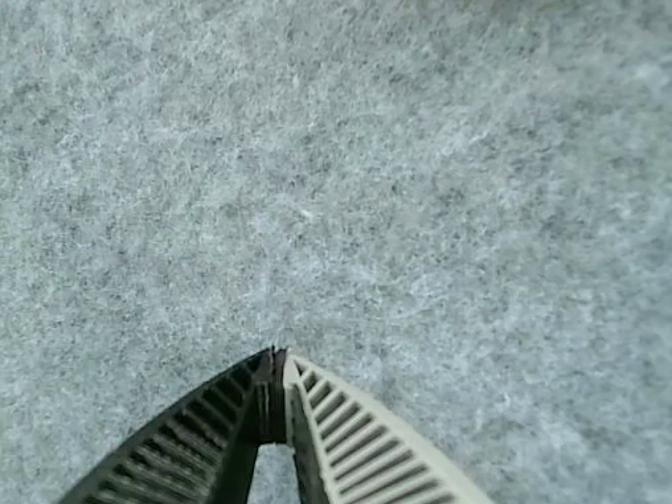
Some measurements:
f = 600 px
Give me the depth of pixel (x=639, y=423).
11.3 centimetres.
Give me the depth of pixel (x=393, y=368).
12.8 centimetres.
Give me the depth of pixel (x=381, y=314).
13.0 centimetres.
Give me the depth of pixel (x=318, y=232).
13.6 centimetres.
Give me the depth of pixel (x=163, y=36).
15.2 centimetres.
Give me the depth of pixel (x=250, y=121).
14.3 centimetres.
